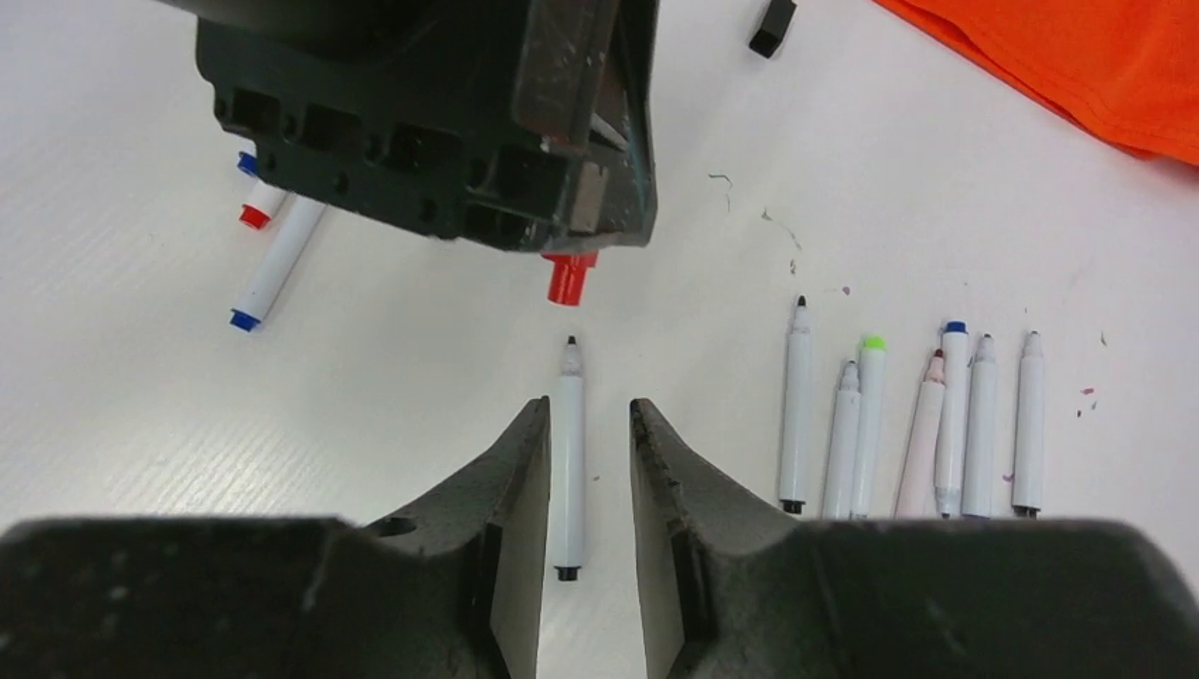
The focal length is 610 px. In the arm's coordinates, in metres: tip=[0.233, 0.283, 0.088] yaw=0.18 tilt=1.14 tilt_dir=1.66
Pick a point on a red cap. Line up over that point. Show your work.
Red cap: at (567, 297)
Where the gripper would land: (547, 438)
Gap right in the image: about -0.003 m
Gap up in the image: about 0.032 m
Image right, in the arm's axes = (cos(yaw), sin(yaw)) = (cos(0.18), sin(0.18)) = (0.984, 0.179)
Image up, in the arm's axes = (-sin(yaw), cos(yaw)) = (-0.179, 0.984)
Move = gap right * image right + gap up * image up = -0.003 * (0.984, 0.179) + 0.032 * (-0.179, 0.984) = (-0.009, 0.031) m
Goal = tip + move = (0.233, 0.283) + (-0.009, 0.031) = (0.224, 0.314) m
Distance to move = sqrt((-0.009)^2 + 0.031^2) = 0.032 m
Lined up before moving (within 0.02 m)? 0.032 >= 0.02, so no
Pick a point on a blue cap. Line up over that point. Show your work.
Blue cap: at (243, 321)
Where the gripper would land: (547, 438)
Gap right in the image: about -0.105 m
Gap up in the image: about 0.036 m
Image right, in the arm's axes = (cos(yaw), sin(yaw)) = (cos(0.18), sin(0.18)) = (0.984, 0.179)
Image up, in the arm's axes = (-sin(yaw), cos(yaw)) = (-0.179, 0.984)
Move = gap right * image right + gap up * image up = -0.105 * (0.984, 0.179) + 0.036 * (-0.179, 0.984) = (-0.110, 0.017) m
Goal = tip + move = (0.233, 0.283) + (-0.110, 0.017) = (0.123, 0.300) m
Distance to move = sqrt((-0.110)^2 + 0.017^2) = 0.111 m
Lined up before moving (within 0.02 m)? 0.111 >= 0.02, so no
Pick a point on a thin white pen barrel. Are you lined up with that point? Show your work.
Thin white pen barrel: at (293, 232)
Where the gripper would land: (547, 438)
Gap right in the image: about -0.093 m
Gap up in the image: about 0.070 m
Image right, in the arm's axes = (cos(yaw), sin(yaw)) = (cos(0.18), sin(0.18)) = (0.984, 0.179)
Image up, in the arm's axes = (-sin(yaw), cos(yaw)) = (-0.179, 0.984)
Move = gap right * image right + gap up * image up = -0.093 * (0.984, 0.179) + 0.070 * (-0.179, 0.984) = (-0.104, 0.052) m
Goal = tip + move = (0.233, 0.283) + (-0.104, 0.052) = (0.129, 0.335) m
Distance to move = sqrt((-0.104)^2 + 0.052^2) = 0.116 m
Lined up (within 0.02 m)? 0.116 >= 0.02, so no
